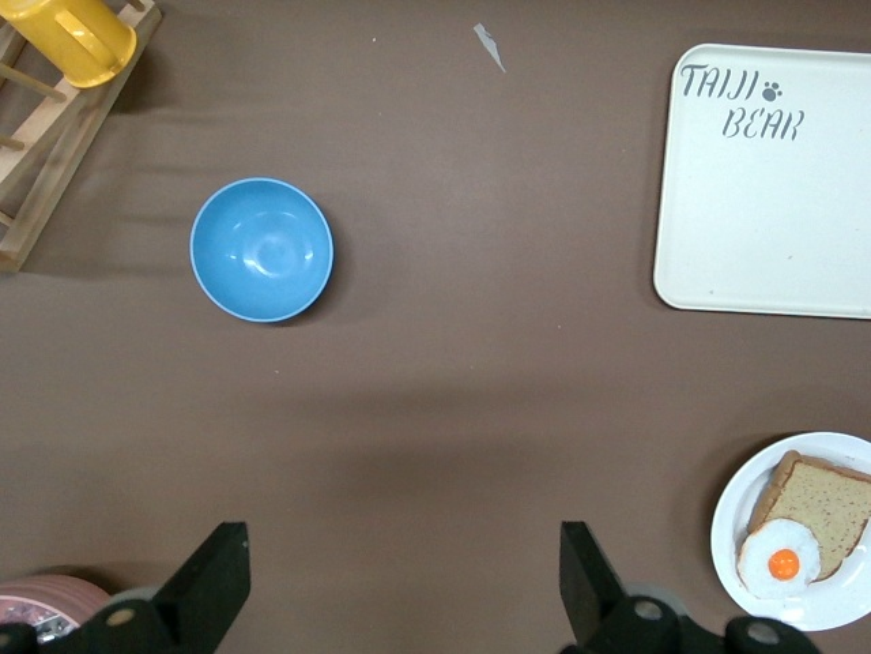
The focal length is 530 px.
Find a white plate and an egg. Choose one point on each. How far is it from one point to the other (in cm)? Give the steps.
White plate: pixel (766, 228), depth ≈ 54.9 cm
Egg: pixel (779, 559), depth ≈ 54.9 cm
Offset across the image ≈ 34.8 cm
Depth offset = 54.9 − 54.9 = 0.0 cm
Total distance = √(offset across the image² + depth offset²) = √(34.8² + 0.0²) = 34.8 cm
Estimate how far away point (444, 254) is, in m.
0.548
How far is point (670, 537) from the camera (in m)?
0.579
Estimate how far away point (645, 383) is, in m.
0.563
